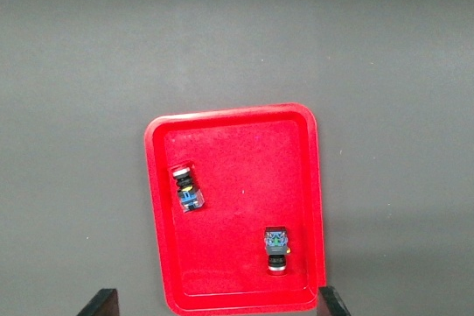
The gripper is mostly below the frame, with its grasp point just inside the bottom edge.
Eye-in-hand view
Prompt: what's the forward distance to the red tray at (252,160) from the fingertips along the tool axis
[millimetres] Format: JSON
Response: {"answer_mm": 392}

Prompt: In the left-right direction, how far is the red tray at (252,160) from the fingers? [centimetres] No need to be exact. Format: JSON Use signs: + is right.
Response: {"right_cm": 3}

